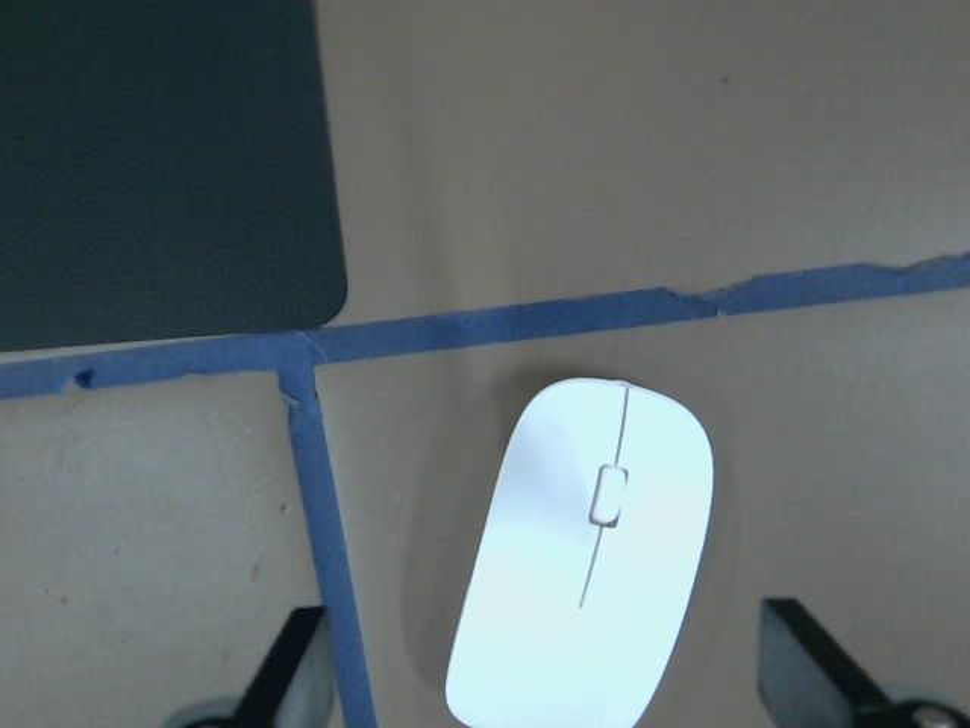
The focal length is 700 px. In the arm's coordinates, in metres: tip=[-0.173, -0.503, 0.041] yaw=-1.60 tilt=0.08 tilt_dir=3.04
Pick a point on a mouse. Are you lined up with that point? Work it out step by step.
Mouse: pixel (591, 545)
Where the gripper would land: (534, 566)
Error right in the picture ≈ 0.015 m
Error up in the picture ≈ 0.005 m
Picture right, in the arm's axes = (cos(yaw), sin(yaw)) = (cos(-1.60), sin(-1.60)) = (-0.029, -1.000)
Picture up, in the arm's axes = (-sin(yaw), cos(yaw)) = (1.000, -0.029)
Move = error right × picture right + error up × picture up = 0.015 × (-0.029, -1.000) + 0.005 × (1.000, -0.029) = (0.005, -0.015) m
New position = tip + move = (-0.173, -0.503) + (0.005, -0.015) = (-0.168, -0.518) m
Distance to move = √(0.005² + (-0.015)²) = 0.016 m
Lined up (within 0.02 m)? 0.016 < 0.02, so yes
